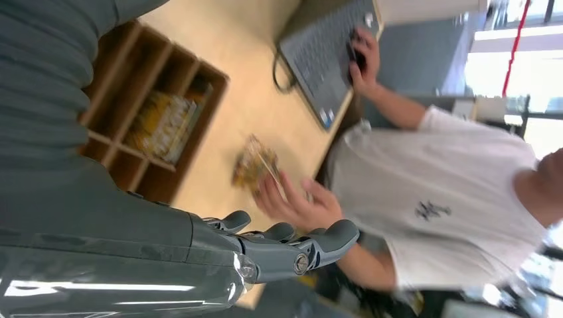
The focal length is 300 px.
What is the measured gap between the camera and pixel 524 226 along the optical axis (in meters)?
0.638

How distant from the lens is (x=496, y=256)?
25.11 inches
